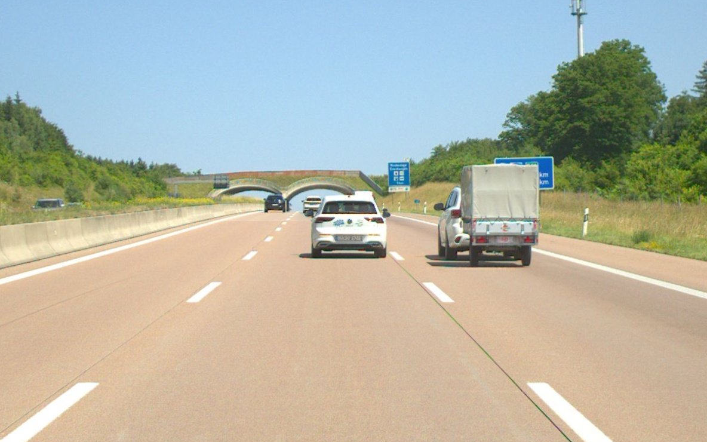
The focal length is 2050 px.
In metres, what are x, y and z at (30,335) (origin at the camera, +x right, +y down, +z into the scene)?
(-3.24, 1.15, 20.55)

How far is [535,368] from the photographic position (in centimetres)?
1722

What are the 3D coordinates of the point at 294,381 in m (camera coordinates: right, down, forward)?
(-0.46, 1.24, 15.95)

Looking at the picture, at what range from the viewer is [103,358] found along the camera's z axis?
1803 cm

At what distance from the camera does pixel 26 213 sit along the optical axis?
43947mm

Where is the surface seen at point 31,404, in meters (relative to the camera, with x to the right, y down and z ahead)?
(-2.24, 1.27, 14.26)

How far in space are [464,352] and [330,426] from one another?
19.6 ft

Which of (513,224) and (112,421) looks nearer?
(112,421)

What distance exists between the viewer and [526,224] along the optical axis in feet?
131

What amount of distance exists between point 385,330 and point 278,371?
5117 millimetres

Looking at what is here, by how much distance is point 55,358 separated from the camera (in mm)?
18124

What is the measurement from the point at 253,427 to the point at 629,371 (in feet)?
16.5

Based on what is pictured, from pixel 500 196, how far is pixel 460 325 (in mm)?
17856

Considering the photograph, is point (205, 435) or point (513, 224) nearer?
point (205, 435)

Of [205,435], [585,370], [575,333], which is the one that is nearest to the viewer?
[205,435]

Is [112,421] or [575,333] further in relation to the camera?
[575,333]

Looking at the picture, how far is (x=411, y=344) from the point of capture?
19.7 m

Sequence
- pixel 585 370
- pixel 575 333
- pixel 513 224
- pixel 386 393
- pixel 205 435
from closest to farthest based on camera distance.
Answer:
pixel 205 435, pixel 386 393, pixel 585 370, pixel 575 333, pixel 513 224

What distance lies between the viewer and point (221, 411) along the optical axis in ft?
45.4

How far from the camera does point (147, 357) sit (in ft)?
59.4

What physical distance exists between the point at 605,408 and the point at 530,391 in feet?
4.23

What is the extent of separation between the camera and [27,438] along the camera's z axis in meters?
12.3

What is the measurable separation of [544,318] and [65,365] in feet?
26.5
